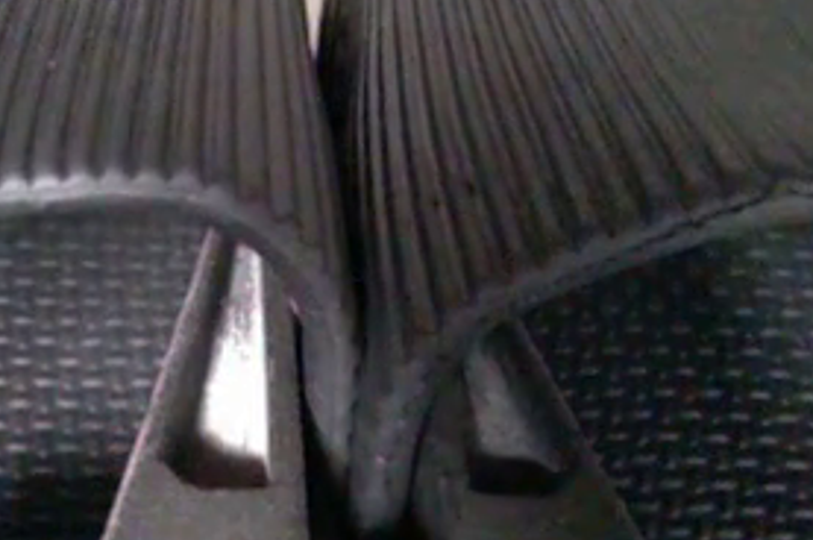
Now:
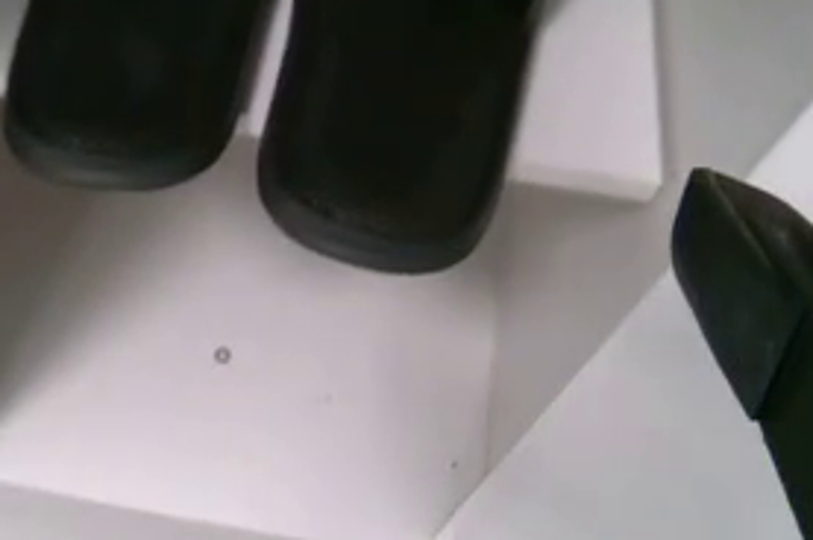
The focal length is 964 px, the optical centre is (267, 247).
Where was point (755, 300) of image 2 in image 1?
on the gripper
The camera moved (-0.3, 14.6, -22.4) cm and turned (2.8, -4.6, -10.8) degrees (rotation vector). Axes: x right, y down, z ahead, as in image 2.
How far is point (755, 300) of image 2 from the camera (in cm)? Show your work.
Same point in image 1: it moves with the camera, so can't triangulate
Depth ≈ 10.8 cm
